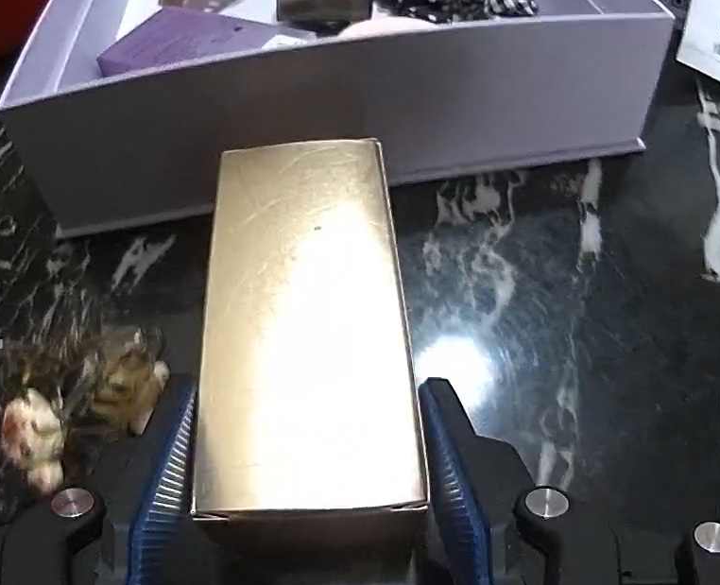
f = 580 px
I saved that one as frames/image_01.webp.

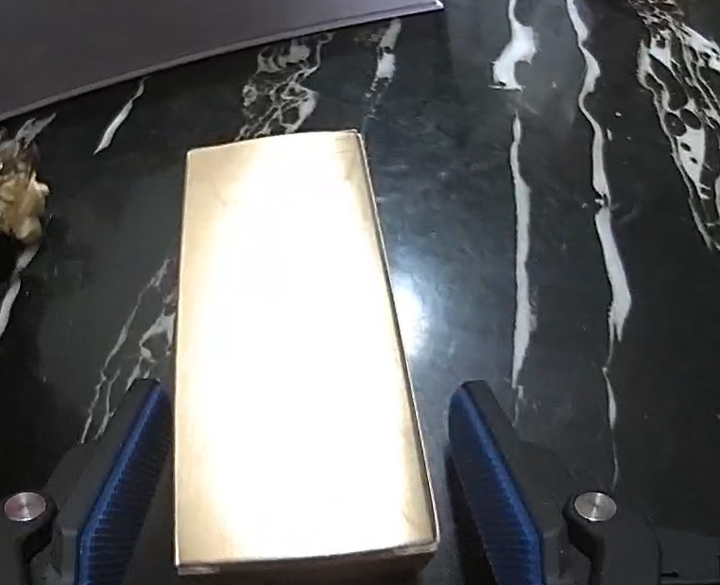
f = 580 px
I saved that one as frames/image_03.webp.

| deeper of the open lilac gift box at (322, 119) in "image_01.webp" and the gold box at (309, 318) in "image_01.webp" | the open lilac gift box |
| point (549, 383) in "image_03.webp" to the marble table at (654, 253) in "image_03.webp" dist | 5.9 cm |
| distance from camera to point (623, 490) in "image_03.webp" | 12.7 cm |
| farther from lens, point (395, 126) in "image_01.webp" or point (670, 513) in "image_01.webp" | point (395, 126) in "image_01.webp" |
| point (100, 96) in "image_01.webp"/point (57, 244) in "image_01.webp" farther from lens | point (57, 244) in "image_01.webp" |
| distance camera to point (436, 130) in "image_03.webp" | 19.6 cm |
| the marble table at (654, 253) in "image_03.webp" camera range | 16.5 cm |
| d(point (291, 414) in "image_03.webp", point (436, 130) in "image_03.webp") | 12.8 cm |
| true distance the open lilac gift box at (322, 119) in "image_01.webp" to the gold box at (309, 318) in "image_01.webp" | 7.4 cm |
